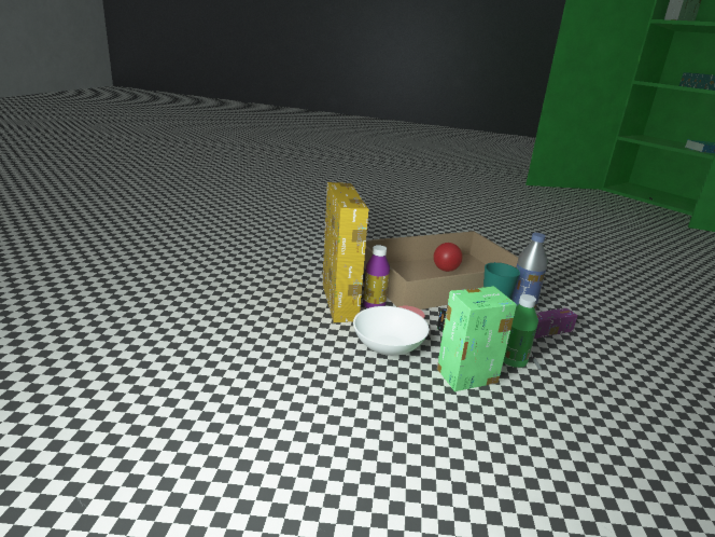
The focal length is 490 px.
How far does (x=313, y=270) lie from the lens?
1.280 metres

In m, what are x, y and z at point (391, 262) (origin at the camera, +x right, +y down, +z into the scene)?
(0.097, -0.016, 1.352)

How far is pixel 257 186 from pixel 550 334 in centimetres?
130.2

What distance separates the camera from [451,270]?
130.2 centimetres

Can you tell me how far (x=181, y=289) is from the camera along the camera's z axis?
1.136 meters

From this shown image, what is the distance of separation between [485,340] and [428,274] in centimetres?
48.7

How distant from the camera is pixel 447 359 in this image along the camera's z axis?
2.860 feet

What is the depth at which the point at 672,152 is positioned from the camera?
7.908 ft

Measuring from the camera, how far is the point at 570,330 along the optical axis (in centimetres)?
107.0

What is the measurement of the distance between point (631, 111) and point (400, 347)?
2138 mm

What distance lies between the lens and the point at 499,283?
3.523ft

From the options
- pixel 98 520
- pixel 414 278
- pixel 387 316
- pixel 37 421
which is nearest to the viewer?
pixel 98 520

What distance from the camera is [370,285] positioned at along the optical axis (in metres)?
1.087

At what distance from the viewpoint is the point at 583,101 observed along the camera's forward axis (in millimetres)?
2227

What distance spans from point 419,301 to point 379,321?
0.138 m

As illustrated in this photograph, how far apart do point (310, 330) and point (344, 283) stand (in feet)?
0.390

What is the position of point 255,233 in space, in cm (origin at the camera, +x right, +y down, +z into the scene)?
(-29.9, -10.4, 148.4)

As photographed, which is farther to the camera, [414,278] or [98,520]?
[414,278]

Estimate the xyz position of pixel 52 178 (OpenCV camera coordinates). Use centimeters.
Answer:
(-105.7, -31.3, 181.0)

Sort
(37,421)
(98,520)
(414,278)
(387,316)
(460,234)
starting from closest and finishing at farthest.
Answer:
1. (98,520)
2. (37,421)
3. (387,316)
4. (414,278)
5. (460,234)

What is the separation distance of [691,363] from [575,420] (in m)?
0.395
